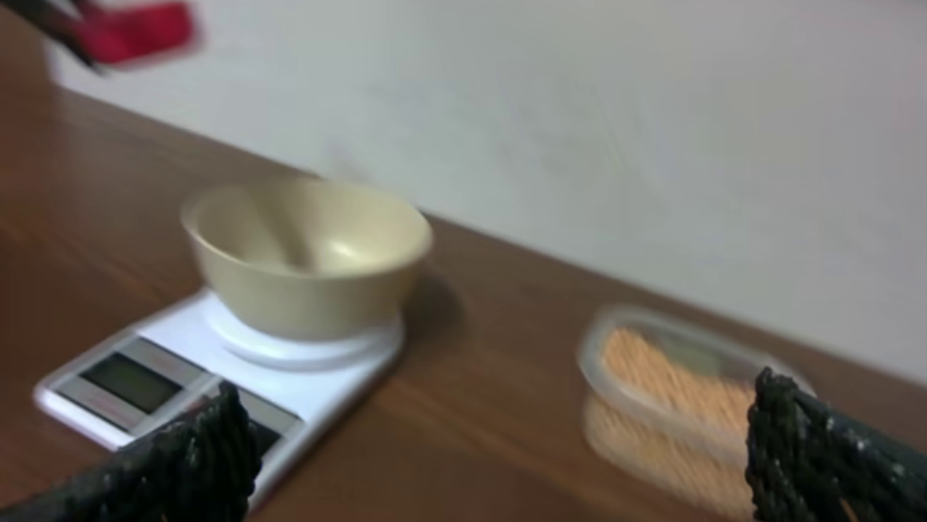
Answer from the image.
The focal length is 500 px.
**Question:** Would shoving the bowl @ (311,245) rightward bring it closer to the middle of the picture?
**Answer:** yes

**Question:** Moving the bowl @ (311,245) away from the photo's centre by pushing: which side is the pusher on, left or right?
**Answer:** right

